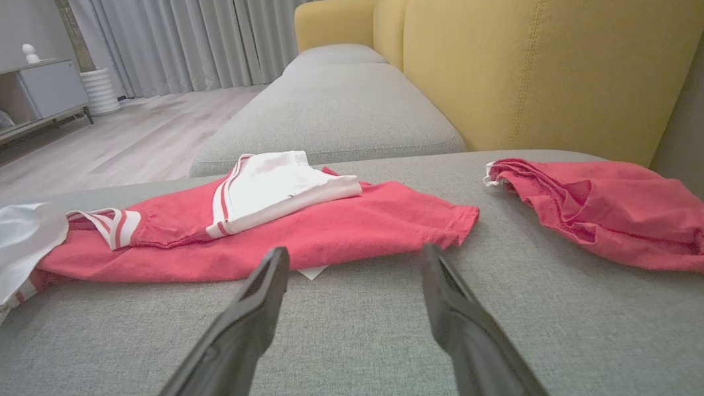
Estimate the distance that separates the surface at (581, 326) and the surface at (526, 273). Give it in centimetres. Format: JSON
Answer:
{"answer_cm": 4.7}
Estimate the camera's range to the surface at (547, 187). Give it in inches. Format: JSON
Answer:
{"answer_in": 9.7}
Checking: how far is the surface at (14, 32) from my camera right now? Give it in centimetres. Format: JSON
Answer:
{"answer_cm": 230.8}
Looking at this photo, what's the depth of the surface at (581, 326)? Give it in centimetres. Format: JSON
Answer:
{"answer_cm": 18.5}
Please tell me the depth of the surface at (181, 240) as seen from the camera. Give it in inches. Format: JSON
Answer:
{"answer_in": 9.8}
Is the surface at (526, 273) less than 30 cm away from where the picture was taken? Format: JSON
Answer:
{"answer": true}
